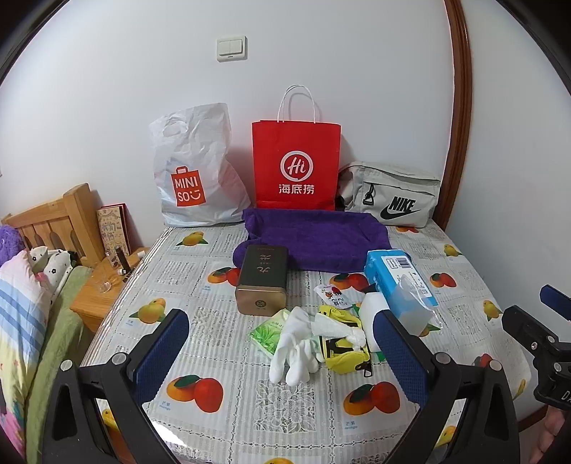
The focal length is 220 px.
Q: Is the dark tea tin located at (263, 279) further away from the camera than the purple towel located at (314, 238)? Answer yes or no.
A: No
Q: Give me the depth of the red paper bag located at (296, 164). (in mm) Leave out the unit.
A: 562
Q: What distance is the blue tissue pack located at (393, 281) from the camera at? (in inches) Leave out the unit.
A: 13.6
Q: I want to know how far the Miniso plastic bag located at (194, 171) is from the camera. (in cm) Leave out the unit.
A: 47.7
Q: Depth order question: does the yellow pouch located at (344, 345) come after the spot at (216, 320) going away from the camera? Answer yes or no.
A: No
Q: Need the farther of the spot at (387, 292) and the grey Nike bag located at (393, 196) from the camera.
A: grey Nike bag located at (393, 196)
